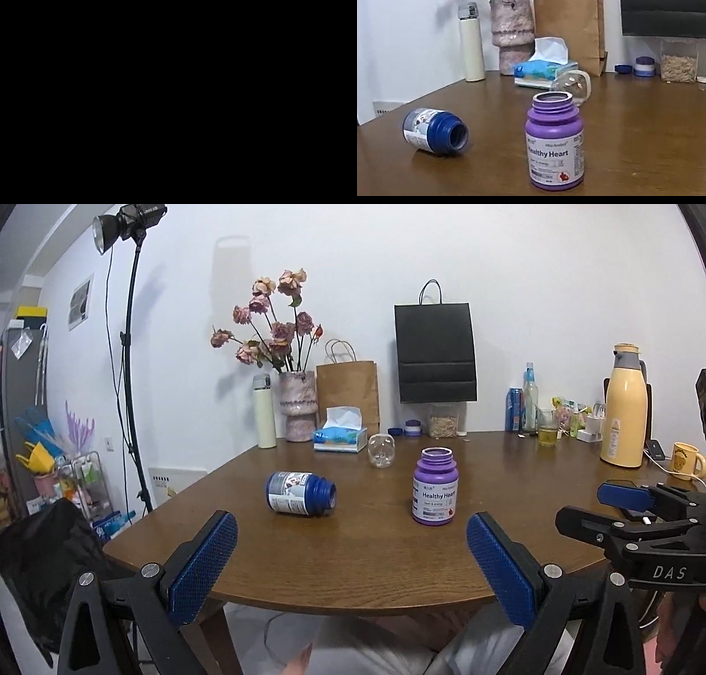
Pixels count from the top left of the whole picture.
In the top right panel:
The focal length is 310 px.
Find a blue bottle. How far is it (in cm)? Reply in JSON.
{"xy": [432, 132], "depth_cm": 40.7}
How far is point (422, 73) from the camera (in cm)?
123.2
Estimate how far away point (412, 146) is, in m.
0.471
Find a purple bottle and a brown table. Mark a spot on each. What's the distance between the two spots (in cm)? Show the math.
Purple bottle: pixel (554, 150), depth: about 31.1 cm
Brown table: pixel (694, 164), depth: about 35.0 cm
Difference across the image: about 18.0 cm
Depth difference = 35.0 - 31.1 = 3.9 cm
Total distance = sqrt(difference across the image^2 + depth difference^2) = sqrt(18.0^2 + 3.9^2) = 18.4 cm
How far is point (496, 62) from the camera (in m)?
1.035
